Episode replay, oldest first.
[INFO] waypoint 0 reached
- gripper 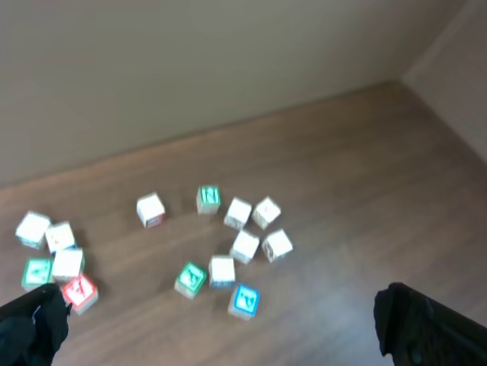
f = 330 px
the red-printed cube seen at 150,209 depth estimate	45.2 cm.
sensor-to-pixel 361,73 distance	74.5 cm.
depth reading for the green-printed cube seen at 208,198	48.9 cm.
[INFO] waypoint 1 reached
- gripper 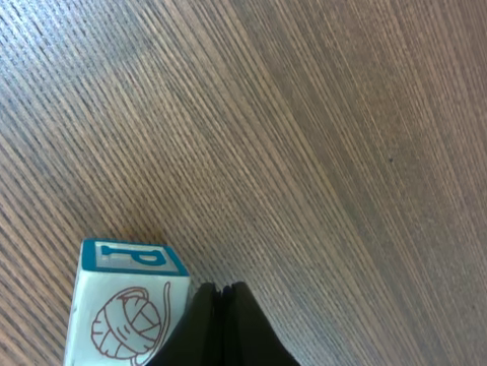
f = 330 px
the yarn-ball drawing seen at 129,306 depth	8.3 cm.
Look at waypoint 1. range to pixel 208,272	12.4 cm.
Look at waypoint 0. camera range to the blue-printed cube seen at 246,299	42.1 cm.
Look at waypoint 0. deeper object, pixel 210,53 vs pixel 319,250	Pixel 319,250.
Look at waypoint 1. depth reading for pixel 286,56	12.7 cm.
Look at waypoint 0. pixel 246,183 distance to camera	55.8 cm.
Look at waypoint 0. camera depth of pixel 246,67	51.3 cm.
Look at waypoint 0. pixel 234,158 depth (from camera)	58.0 cm.
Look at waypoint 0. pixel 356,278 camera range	51.5 cm.
